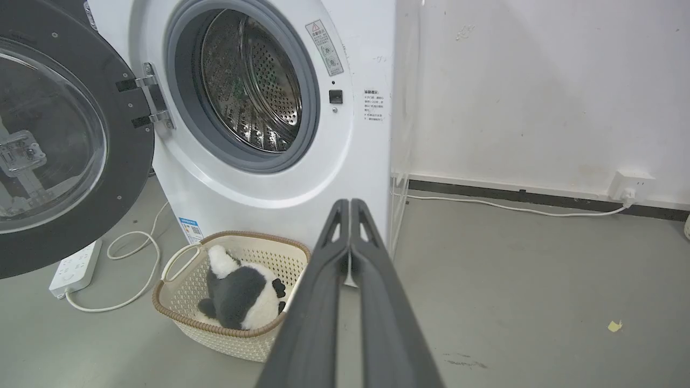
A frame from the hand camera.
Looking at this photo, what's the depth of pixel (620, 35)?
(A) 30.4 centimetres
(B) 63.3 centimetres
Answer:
(B) 63.3 centimetres
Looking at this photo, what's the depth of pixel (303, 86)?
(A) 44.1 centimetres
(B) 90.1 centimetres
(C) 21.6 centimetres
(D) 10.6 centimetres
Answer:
(A) 44.1 centimetres
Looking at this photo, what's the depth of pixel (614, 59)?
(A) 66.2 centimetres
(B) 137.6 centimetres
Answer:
(A) 66.2 centimetres
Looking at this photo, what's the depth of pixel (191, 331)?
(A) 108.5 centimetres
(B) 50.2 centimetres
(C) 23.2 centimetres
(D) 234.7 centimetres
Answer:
(B) 50.2 centimetres
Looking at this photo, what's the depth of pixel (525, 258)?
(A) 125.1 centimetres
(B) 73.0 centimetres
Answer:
(B) 73.0 centimetres
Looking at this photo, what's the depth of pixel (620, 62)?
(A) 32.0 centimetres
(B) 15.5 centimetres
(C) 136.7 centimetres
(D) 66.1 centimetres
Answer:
(D) 66.1 centimetres
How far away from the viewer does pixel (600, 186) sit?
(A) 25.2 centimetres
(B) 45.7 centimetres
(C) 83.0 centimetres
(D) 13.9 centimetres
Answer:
(C) 83.0 centimetres
